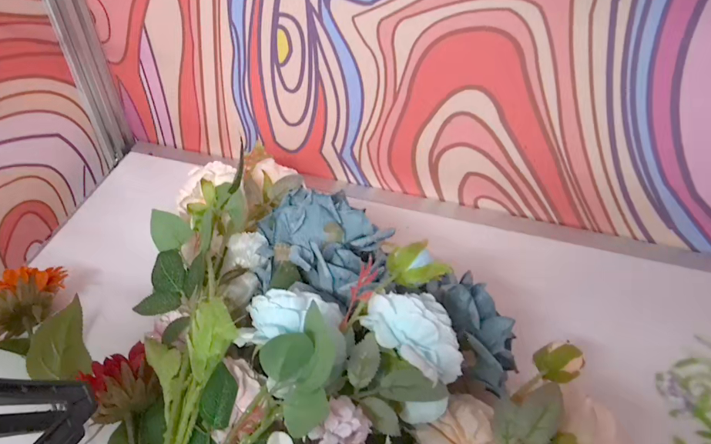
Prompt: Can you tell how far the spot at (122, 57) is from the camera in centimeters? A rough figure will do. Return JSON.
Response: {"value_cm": 63}

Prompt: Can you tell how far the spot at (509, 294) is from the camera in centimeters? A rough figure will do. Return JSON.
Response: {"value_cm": 50}

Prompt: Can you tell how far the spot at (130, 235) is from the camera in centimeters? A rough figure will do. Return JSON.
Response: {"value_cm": 56}

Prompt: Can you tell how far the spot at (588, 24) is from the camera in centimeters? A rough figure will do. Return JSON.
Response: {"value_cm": 47}

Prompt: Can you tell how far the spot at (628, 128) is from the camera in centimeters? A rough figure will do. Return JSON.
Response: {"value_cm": 51}

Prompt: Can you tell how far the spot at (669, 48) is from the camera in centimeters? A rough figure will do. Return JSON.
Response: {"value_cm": 47}

